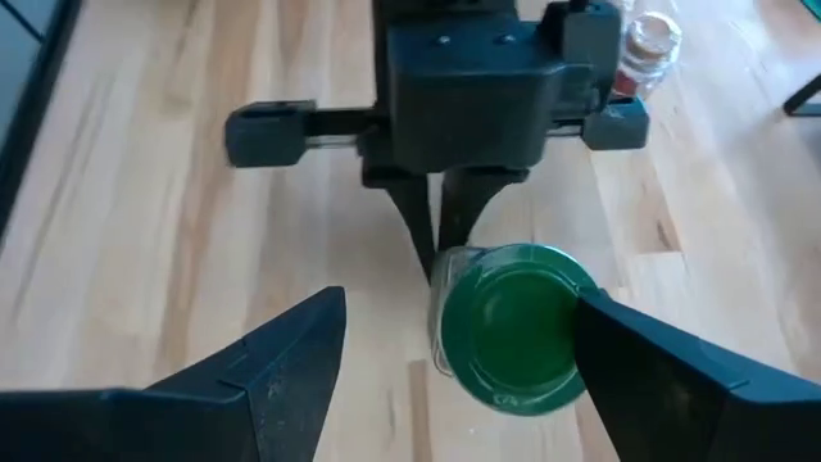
Write the position of the spice jar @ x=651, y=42 relative to the camera as x, y, z, in millimetres, using the axes x right, y up, z backward.
=> (137, 112, -243)
xyz of the green lid relative to the camera, in millimetres, axes x right, y up, z backward.
=> (21, -24, -100)
